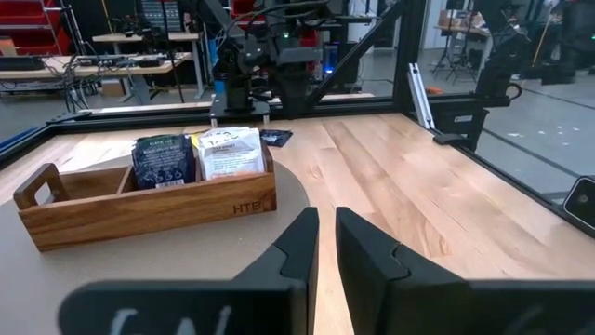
(1) How far apart are the jaw tips and the dark sachet @ 165,160? Report lengths in inches. Answer in JSON.
Solution: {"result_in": 11.3}
(2) How far apart are the jaw tips and the tray @ 56,214? Report lengths in inches. Answer in JSON.
Solution: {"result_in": 11.7}
